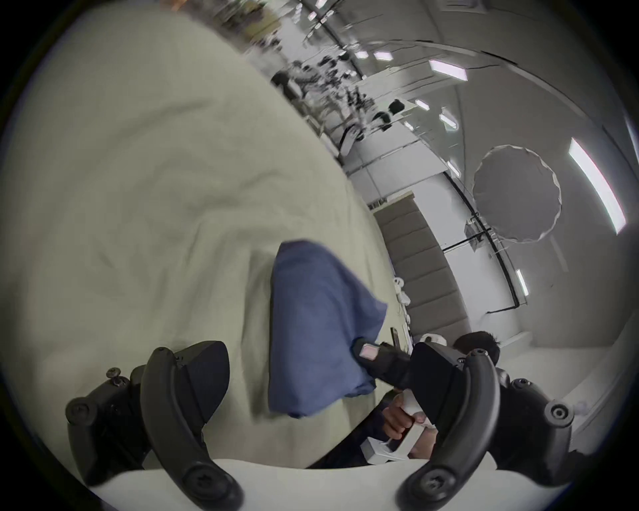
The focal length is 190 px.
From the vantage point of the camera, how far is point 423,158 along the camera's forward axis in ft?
8.79

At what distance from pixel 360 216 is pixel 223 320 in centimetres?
81.0

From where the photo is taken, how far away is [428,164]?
2575 mm

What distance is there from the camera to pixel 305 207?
33.2 centimetres

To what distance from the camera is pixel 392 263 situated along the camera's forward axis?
1.19 m

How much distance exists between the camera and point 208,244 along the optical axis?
0.13 metres

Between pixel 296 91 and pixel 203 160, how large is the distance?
3.81 m

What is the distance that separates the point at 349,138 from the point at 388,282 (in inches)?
92.21

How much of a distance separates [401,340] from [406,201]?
3.498 feet

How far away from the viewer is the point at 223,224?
0.503ft

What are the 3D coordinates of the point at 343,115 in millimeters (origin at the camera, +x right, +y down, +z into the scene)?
(463, -2748, 3002)

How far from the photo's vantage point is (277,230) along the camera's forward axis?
228 millimetres

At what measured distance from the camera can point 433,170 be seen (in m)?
2.47

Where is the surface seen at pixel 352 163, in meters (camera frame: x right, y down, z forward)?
(0.691, -1.941, 3.615)

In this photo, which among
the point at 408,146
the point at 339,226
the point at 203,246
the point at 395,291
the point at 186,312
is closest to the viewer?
the point at 186,312

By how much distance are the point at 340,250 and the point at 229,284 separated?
0.30 metres

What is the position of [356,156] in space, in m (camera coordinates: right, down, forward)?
(0.781, -2.155, 3.646)

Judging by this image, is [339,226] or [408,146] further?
[408,146]

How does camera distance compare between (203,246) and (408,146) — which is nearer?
(203,246)

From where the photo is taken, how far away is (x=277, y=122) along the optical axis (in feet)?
1.30

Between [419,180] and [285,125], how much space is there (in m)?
2.82

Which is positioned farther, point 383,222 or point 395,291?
point 383,222

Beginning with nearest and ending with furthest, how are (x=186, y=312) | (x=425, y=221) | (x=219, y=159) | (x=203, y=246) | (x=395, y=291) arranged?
(x=186, y=312)
(x=203, y=246)
(x=219, y=159)
(x=395, y=291)
(x=425, y=221)
